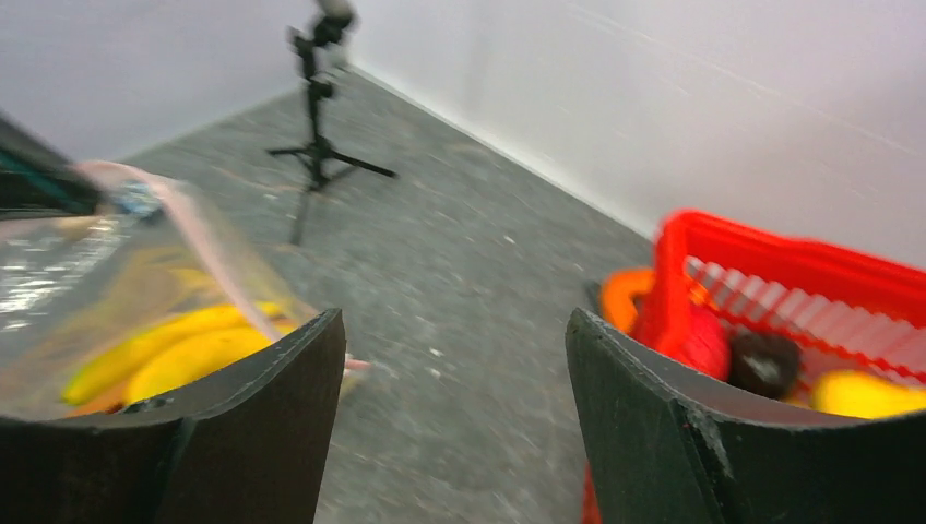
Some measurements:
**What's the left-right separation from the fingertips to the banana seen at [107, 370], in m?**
left: 0.219 metres

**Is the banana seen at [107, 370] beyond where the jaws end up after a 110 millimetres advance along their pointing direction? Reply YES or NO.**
NO

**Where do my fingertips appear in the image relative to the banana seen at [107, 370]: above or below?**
above

